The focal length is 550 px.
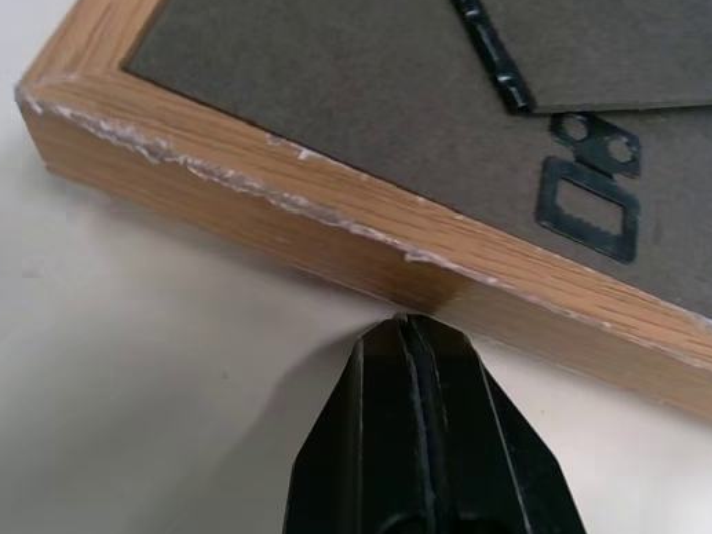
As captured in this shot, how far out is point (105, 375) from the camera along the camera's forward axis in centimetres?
9.3

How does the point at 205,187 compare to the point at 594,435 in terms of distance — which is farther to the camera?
the point at 594,435

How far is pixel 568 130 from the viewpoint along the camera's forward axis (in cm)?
10.3

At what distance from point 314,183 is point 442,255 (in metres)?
0.021

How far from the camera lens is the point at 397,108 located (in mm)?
89

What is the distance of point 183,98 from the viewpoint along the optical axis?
0.253 feet

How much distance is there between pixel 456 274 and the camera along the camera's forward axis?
0.266 ft

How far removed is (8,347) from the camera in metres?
0.091

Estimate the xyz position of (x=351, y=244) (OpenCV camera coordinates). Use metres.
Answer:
(-0.001, -0.003, 0.079)

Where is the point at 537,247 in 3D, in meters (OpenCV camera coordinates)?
(0.030, -0.003, 0.088)

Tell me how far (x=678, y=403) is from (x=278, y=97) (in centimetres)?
9.0

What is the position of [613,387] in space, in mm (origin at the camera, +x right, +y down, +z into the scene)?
(51, 24, 105)

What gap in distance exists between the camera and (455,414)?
0.066 meters

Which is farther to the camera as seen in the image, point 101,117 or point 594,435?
point 594,435

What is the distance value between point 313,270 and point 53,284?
47 mm

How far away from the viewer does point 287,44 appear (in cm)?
8.7

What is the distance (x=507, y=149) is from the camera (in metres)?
0.095

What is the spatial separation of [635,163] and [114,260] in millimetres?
101

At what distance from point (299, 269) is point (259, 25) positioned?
1.54 inches

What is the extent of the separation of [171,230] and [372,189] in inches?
1.65
